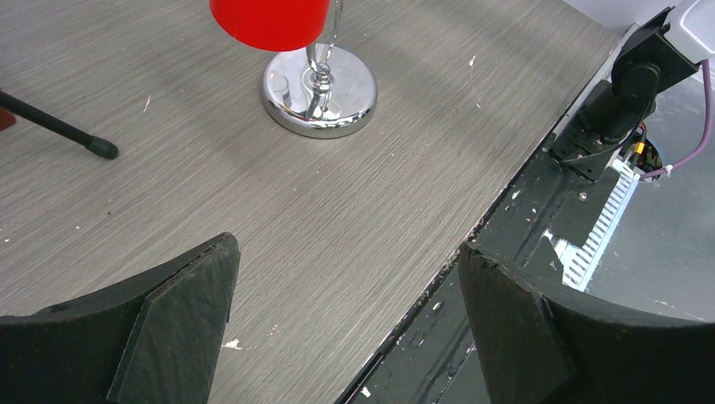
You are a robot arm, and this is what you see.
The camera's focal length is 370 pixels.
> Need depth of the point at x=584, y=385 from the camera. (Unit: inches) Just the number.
2.7
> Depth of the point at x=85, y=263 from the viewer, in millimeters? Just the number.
333
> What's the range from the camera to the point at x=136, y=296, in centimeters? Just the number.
8.3
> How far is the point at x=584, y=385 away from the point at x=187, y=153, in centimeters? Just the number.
41.4
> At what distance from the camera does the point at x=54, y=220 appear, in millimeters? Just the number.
346
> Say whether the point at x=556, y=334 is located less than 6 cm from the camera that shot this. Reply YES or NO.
NO
